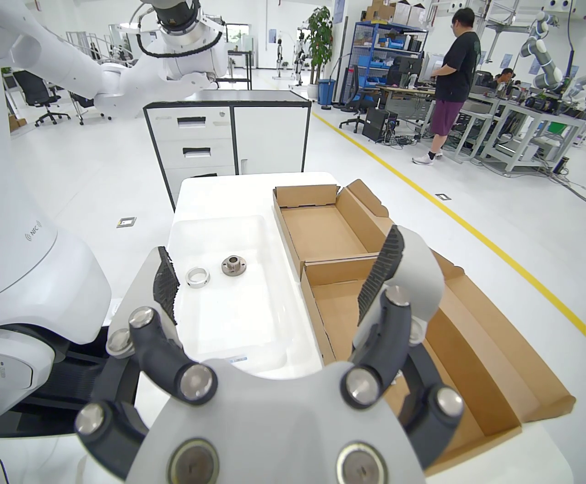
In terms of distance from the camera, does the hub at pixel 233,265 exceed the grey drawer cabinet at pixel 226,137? no
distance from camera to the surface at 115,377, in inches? Somewhere near 2.7 inches.
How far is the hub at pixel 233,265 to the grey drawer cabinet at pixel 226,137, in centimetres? I get 79.8 centimetres.
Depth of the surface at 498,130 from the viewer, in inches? Looks like 115.7 inches.
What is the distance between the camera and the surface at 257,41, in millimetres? It's roughly 4951 millimetres from the lens.
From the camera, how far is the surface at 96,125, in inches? Depth: 135.5 inches.
